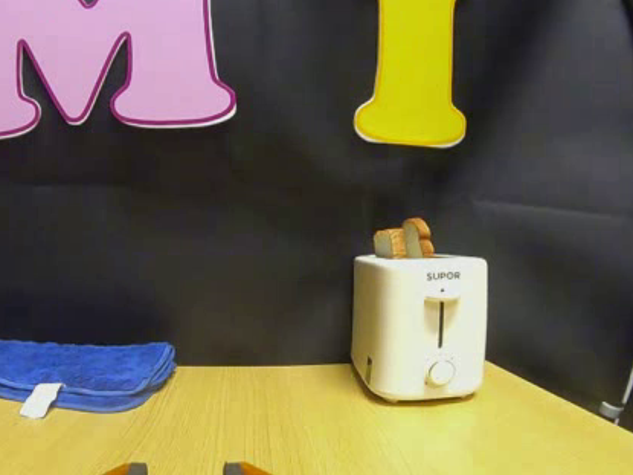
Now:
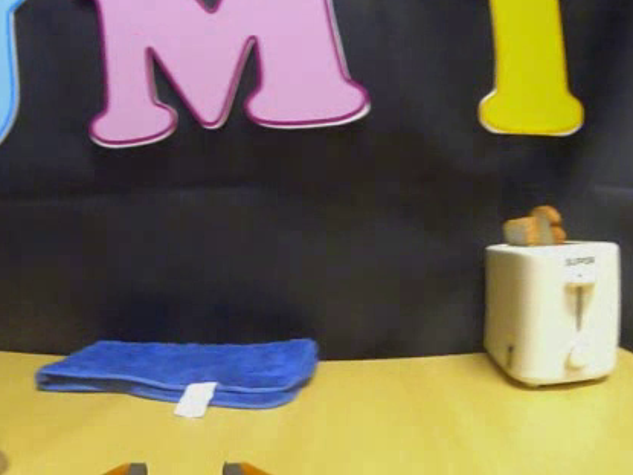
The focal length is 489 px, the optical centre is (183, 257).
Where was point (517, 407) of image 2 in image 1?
[373, 421]
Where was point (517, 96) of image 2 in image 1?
[395, 106]
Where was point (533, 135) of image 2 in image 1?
[410, 145]
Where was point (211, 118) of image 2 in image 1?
[75, 114]
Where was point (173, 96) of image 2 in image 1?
[39, 90]
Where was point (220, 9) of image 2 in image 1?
[97, 4]
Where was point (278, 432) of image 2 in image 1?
[120, 438]
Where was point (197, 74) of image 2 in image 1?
[66, 68]
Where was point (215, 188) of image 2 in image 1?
[79, 185]
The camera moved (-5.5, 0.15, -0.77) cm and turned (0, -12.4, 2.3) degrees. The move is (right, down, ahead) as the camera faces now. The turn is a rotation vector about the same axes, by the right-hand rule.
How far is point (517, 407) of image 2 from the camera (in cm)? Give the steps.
In image 1: (373, 421)
Lens distortion: too large to triangulate
Estimated depth ~ 39.2 cm
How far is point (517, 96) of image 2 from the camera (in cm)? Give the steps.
In image 1: (395, 106)
Lens distortion: too large to triangulate
Estimated depth ~ 51.6 cm
